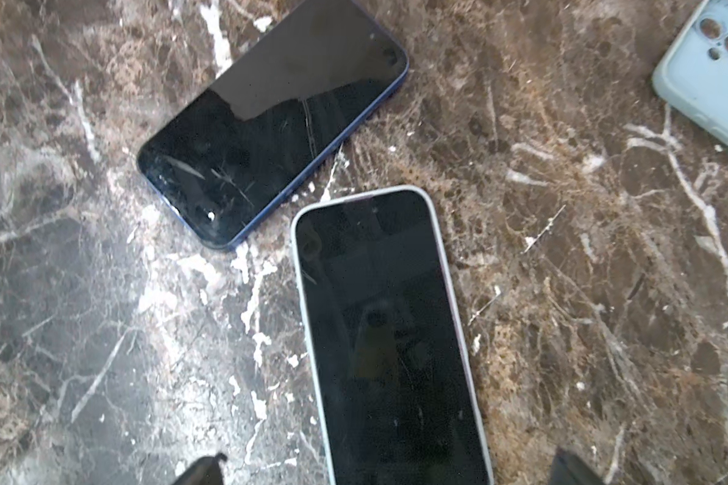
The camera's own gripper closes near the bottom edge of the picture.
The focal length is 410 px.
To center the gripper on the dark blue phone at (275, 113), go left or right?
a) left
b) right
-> a
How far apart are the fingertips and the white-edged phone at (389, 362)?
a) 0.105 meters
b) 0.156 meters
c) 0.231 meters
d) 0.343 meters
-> a
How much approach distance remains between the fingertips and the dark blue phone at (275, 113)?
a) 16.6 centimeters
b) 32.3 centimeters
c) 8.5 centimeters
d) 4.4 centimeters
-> a
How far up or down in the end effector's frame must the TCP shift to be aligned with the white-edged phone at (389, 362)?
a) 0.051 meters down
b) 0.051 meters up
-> a
